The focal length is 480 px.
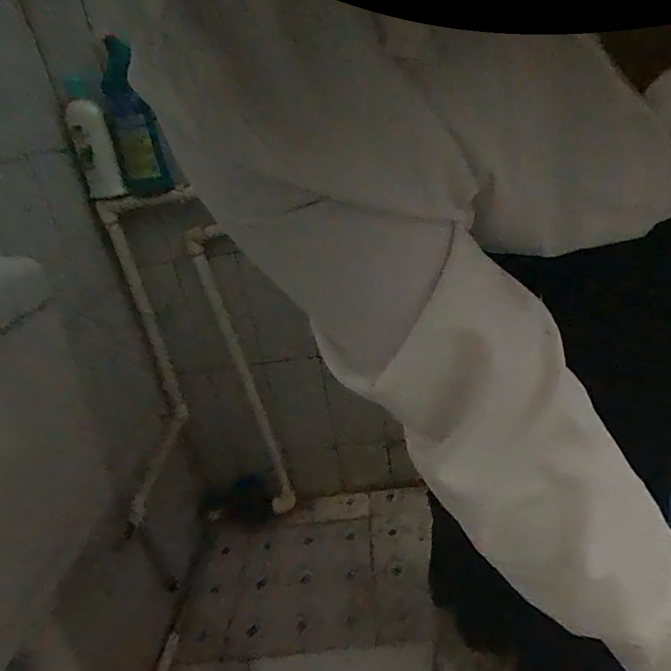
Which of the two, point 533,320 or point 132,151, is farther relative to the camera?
point 132,151

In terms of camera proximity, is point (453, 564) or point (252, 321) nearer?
point (453, 564)

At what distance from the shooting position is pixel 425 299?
0.23 metres

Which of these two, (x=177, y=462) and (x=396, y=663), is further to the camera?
(x=177, y=462)

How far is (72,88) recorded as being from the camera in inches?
30.82

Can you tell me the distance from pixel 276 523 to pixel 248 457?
0.605ft

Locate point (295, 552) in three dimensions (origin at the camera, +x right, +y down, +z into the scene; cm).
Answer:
(-9.2, 49.8, 109.3)

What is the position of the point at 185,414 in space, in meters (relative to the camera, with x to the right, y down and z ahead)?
(-0.330, 0.174, 1.045)

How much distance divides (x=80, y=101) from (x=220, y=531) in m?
0.95

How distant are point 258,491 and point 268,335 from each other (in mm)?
471

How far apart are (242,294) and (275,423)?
1.022 ft

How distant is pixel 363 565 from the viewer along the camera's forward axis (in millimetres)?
1025

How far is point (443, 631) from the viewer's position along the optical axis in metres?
0.85

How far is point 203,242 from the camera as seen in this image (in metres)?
0.94

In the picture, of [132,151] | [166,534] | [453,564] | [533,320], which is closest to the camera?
[533,320]

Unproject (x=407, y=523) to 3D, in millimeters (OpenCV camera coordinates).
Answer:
(162, 423, 1071)

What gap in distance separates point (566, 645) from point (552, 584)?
64.3 centimetres

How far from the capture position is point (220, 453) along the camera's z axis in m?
1.18

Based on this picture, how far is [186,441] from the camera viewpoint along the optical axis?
106.3 centimetres

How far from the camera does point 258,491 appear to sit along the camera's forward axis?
127.7 cm

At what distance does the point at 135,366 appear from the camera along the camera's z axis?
885 millimetres

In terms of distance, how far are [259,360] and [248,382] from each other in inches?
2.12

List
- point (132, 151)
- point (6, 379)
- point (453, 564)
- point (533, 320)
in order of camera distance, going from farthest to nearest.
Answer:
point (453, 564) > point (132, 151) > point (6, 379) > point (533, 320)
